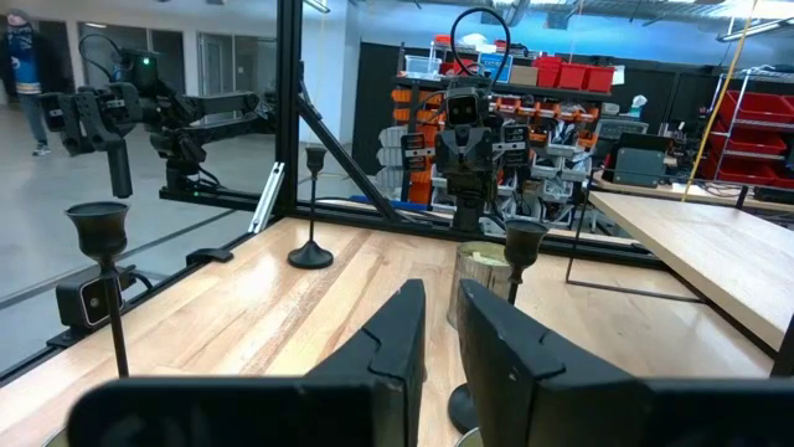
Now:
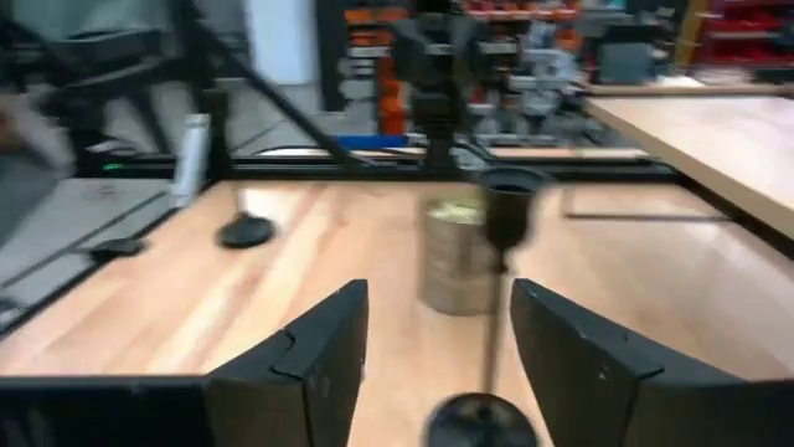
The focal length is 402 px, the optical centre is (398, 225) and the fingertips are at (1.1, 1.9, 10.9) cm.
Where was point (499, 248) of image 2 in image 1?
[516, 265]
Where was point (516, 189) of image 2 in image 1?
[529, 230]
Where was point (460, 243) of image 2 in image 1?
[483, 279]
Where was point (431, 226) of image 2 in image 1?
[461, 265]
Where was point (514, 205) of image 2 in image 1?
[528, 238]
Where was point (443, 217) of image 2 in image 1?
[472, 259]
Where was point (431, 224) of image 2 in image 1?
[462, 263]
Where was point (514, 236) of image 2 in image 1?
[526, 259]
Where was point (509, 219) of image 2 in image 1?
[524, 248]
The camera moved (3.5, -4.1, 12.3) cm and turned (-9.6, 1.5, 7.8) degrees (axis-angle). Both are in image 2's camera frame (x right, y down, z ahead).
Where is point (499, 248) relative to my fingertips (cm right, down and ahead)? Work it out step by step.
Match in image 1: (516, 265)
Lens distortion: small
Without the rotation = (516, 265) rotated by (9.6, -1.5, -7.8) degrees = (504, 182)
Disparity in y = 182 - 248 = -66 px
Pixels from centre = 182 - 225 = -43 px
Depth = (focal length * move down - pixels from centre * move ahead) / disparity = (402 * (-4.1) - (-43) * 12.3) / (-66) = (-1648.2 - (-528.9)) / (-66) = -1119.3 / (-66) = 17.0 cm
Right of the camera = (x - centre x) * depth / focal length = (499 - 398) * 17.0 / 402 = 4.3 cm
Down from the camera = (y - centre y) * depth / focal length = (248 - 225) * 17.0 / 402 = 1.0 cm
From the fingertips = (right, down, depth) - fingertips = (4.3, 1.0, 17.0) - (1.1, 1.9, 10.9) = (3.2, -0.9, 6.1) cm
Would closing now pinch that exact spot? no
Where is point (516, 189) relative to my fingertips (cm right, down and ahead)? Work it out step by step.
Match in image 1: (529, 230)
Lens distortion: small
Without the rotation = (529, 230) rotated by (9.6, -1.5, -7.8) degrees = (514, 145)
Disparity in y = 145 - 189 = -44 px
Pixels from centre = 145 - 225 = -80 px
Depth = (focal length * move down - pixels from centre * move ahead) / disparity = (402 * (-4.1) - (-80) * 12.3) / (-44) = (-1648.2 - (-984)) / (-44) = -664.2 / (-44) = 15.1 cm
Right of the camera = (x - centre x) * depth / focal length = (516 - 398) * 15.1 / 402 = 4.4 cm
Down from the camera = (y - centre y) * depth / focal length = (189 - 225) * 15.1 / 402 = -1.4 cm
From the fingertips = (right, down, depth) - fingertips = (4.4, -1.4, 15.1) - (1.1, 1.9, 10.9) = (3.3, -3.3, 4.2) cm
Would closing now pinch that exact spot? no
